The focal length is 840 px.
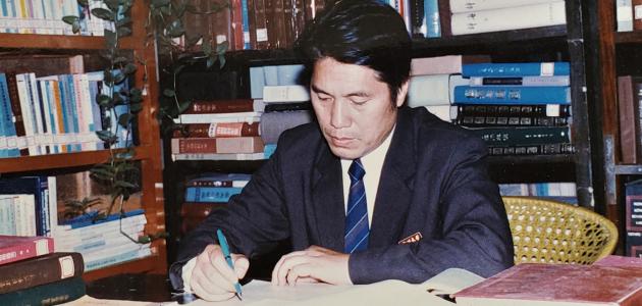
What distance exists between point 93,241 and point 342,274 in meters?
1.98

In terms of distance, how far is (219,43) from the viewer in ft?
10.8

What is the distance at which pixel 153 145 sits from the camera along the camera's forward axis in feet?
11.2

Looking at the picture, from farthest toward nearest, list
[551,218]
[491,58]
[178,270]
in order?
[491,58] > [551,218] > [178,270]

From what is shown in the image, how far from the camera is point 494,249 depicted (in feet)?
5.03

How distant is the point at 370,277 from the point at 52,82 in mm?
1994

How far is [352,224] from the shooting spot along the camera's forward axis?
1.92 m

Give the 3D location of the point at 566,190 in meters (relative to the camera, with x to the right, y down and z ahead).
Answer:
(0.86, 0.13, 2.94)

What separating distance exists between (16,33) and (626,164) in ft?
6.86

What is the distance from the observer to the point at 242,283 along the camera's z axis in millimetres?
1525

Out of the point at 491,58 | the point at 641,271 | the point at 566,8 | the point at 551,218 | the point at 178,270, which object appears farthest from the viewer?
the point at 491,58

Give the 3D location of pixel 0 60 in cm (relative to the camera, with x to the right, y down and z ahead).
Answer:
(-115, -33, 302)

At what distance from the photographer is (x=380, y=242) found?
1882 millimetres

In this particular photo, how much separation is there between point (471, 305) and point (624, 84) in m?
1.97

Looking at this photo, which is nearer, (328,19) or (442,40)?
(328,19)

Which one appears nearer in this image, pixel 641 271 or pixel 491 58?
pixel 641 271

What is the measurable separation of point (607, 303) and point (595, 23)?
193 centimetres

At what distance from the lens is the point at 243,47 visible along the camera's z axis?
3.26 meters

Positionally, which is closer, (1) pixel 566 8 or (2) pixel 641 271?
(2) pixel 641 271

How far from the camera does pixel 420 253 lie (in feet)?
4.84

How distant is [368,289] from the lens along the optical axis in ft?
4.03

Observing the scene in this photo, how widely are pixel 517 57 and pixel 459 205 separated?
1519 mm

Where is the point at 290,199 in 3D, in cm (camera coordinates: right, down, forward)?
(-7, 11, 204)
